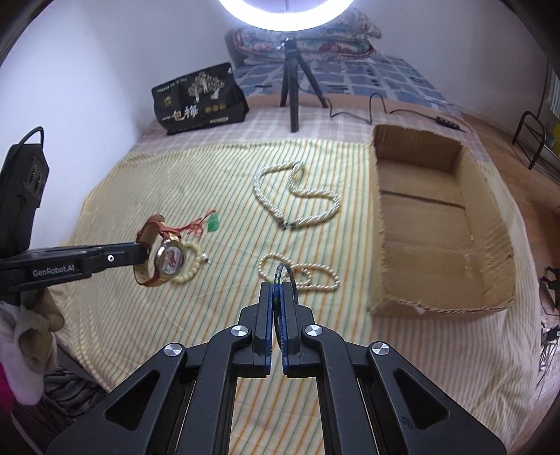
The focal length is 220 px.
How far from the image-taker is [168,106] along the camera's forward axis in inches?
17.00

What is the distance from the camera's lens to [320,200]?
0.283m

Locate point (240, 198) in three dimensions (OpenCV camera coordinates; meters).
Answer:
(-0.051, -0.050, 0.309)

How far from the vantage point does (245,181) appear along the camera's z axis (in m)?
0.328

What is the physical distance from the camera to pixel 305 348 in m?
0.072

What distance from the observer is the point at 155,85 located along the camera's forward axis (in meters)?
0.521

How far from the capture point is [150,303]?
0.786 ft

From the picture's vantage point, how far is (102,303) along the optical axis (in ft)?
0.806

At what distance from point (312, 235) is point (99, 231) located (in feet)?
1.350

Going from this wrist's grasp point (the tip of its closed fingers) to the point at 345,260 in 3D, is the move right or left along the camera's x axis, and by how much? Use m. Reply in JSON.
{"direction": "right", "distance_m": 0.077}

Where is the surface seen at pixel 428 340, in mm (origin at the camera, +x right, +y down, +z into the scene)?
(158, 111, 161)

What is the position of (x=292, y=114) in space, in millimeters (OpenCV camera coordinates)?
(33, -239, 391)

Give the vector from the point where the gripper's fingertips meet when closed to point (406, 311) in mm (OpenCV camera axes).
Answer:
(111, 30, 21)

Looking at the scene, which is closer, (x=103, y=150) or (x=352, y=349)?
(x=352, y=349)

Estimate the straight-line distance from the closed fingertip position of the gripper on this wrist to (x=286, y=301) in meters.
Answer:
0.030

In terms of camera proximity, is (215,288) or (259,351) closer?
(259,351)

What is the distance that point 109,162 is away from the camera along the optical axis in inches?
17.79

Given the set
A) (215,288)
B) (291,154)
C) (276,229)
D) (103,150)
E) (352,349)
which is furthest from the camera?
(103,150)

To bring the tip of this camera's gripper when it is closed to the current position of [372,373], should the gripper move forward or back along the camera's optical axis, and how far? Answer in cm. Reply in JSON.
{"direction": "back", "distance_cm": 7.2}

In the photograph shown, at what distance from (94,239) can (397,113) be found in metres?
0.732

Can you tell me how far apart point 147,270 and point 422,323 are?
277mm

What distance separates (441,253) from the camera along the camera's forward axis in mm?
203

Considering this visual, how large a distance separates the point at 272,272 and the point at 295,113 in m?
0.325

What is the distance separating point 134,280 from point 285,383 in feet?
0.807

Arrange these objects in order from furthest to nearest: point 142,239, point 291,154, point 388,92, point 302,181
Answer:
point 388,92
point 291,154
point 302,181
point 142,239

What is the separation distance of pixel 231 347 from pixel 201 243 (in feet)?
0.747
